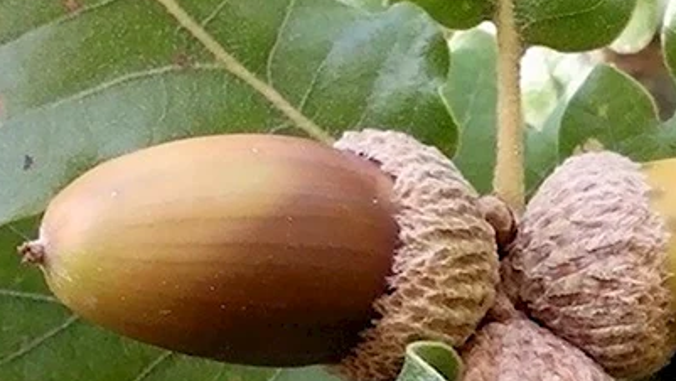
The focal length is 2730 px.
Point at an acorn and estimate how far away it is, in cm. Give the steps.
Location: (275, 252)
Edge pixels: (21, 246), (494, 260)
Size in the image = √((494 − 21)² + (260 − 246)²) = 473 px
Real size ≈ 3.2 cm
Depth = focal length × real size / size in the image = 2730 × 3.2 / 473 = 18.5 cm
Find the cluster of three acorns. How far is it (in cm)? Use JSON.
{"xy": [452, 287], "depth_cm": 19.1}
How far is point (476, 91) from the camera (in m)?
0.228
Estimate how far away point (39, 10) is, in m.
0.197
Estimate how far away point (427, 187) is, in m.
0.192
